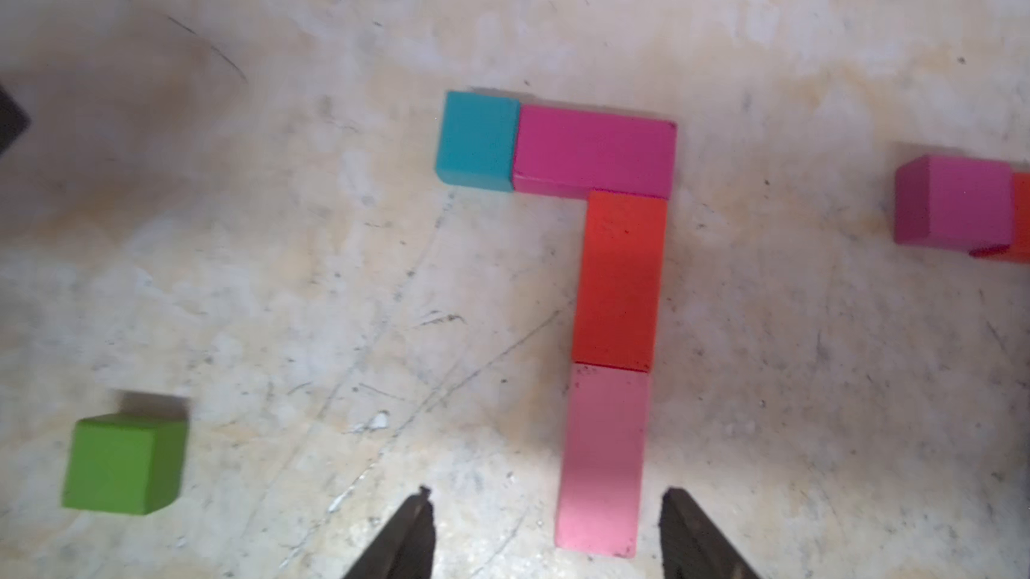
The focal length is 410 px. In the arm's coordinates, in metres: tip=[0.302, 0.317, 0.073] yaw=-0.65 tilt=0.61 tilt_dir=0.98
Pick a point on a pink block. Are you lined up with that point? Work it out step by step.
Pink block: at (596, 523)
Spot straight below the gripper: (548, 461)
Error right in the image ≈ 0.018 m
Error up in the image ≈ -0.017 m
Image right, in the arm's axes = (cos(yaw), sin(yaw)) = (cos(-0.65), sin(-0.65)) = (0.796, -0.605)
Image up, in the arm's axes = (-sin(yaw), cos(yaw)) = (0.605, 0.796)
Move = error right × image right + error up × image up = 0.018 × (0.796, -0.605) + (-0.017) × (0.605, 0.796) = (0.004, -0.024) m
New position = tip + move = (0.302, 0.317) + (0.004, -0.024) = (0.306, 0.293) m
Length of the move = √(0.004² + (-0.024)²) = 0.024 m
Lined up (within 0.02 m)? 0.024 ≥ 0.02, so no
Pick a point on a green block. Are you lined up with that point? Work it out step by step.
Green block: at (126, 458)
Spot straight below the gripper: (548, 461)
Error right in the image ≈ -0.152 m
Error up in the image ≈ 0.002 m
Image right, in the arm's axes = (cos(yaw), sin(yaw)) = (cos(-0.65), sin(-0.65)) = (0.796, -0.605)
Image up, in the arm's axes = (-sin(yaw), cos(yaw)) = (0.605, 0.796)
Move = error right × image right + error up × image up = -0.152 × (0.796, -0.605) + 0.002 × (0.605, 0.796) = (-0.120, 0.094) m
New position = tip + move = (0.302, 0.317) + (-0.120, 0.094) = (0.182, 0.411) m
Length of the move = √((-0.120)² + 0.094²) = 0.152 m
Lined up (within 0.02 m)? 0.152 ≥ 0.02, so no
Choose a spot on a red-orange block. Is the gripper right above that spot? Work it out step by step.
Red-orange block: at (616, 315)
Spot straight below the gripper: (548, 461)
Error right in the image ≈ 0.025 m
Error up in the image ≈ 0.052 m
Image right, in the arm's axes = (cos(yaw), sin(yaw)) = (cos(-0.65), sin(-0.65)) = (0.796, -0.605)
Image up, in the arm's axes = (-sin(yaw), cos(yaw)) = (0.605, 0.796)
Move = error right × image right + error up × image up = 0.025 × (0.796, -0.605) + 0.052 × (0.605, 0.796) = (0.051, 0.026) m
New position = tip + move = (0.302, 0.317) + (0.051, 0.026) = (0.353, 0.343) m
Length of the move = √(0.051² + 0.026²) = 0.057 m
Lined up (within 0.02 m)? 0.057 ≥ 0.02, so no
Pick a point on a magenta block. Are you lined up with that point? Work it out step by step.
Magenta block: at (953, 194)
Spot straight below the gripper: (548, 461)
Error right in the image ≈ 0.149 m
Error up in the image ≈ 0.093 m
Image right, in the arm's axes = (cos(yaw), sin(yaw)) = (cos(-0.65), sin(-0.65)) = (0.796, -0.605)
Image up, in the arm's axes = (-sin(yaw), cos(yaw)) = (0.605, 0.796)
Move = error right × image right + error up × image up = 0.149 × (0.796, -0.605) + 0.093 × (0.605, 0.796) = (0.175, -0.016) m
New position = tip + move = (0.302, 0.317) + (0.175, -0.016) = (0.477, 0.301) m
Length of the move = √(0.175² + (-0.016)²) = 0.176 m
Lined up (within 0.02 m)? 0.176 ≥ 0.02, so no
